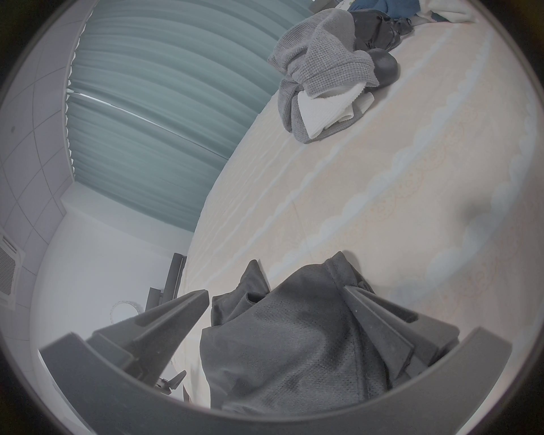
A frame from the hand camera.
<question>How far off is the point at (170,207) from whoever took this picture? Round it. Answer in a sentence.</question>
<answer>Looking through the camera, the point at (170,207) is about 192 cm away.</answer>
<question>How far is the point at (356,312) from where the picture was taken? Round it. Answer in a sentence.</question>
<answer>The camera depth at the point at (356,312) is 7 cm.</answer>
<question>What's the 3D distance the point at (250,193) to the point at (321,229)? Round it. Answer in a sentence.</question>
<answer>The Euclidean distance from the point at (250,193) to the point at (321,229) measures 23 cm.</answer>
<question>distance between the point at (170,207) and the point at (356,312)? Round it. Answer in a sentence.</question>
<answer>The vector from the point at (170,207) to the point at (356,312) has a length of 242 cm.</answer>
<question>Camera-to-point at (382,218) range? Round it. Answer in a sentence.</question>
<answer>From where the picture was taken, the point at (382,218) is about 9 cm away.</answer>
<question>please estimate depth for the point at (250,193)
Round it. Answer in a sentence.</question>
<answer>Judging by eye, the point at (250,193) is 34 cm from the camera.</answer>
